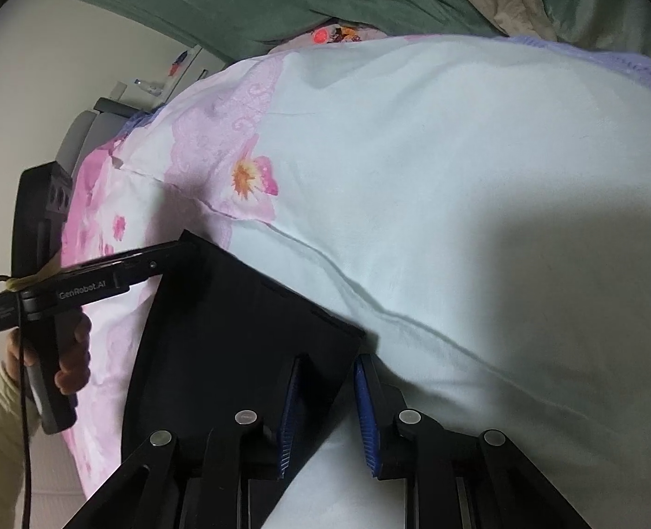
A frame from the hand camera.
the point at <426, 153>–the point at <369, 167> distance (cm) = 2.2
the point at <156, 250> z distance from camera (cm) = 17.4
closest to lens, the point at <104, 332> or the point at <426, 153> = point at <426, 153>
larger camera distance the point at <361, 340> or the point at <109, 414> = point at <109, 414>
